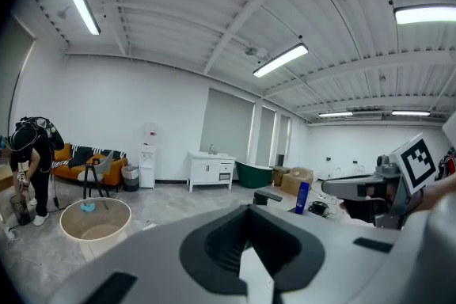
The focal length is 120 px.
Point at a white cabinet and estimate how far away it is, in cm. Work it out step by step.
Position in the image: (211, 169)
Opposite edges: (188, 172), (233, 172)
Size in pixels = 233 − 188 = 45 px
Actual size ≈ 96.6 cm
Depth = focal length × actual size ÷ size in pixels = 120 × 96.6 ÷ 45 = 257.6 cm
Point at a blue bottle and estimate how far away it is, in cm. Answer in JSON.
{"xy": [302, 197], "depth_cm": 60.8}
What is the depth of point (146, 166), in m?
1.810
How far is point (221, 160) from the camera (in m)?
2.530
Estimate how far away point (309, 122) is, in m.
4.901
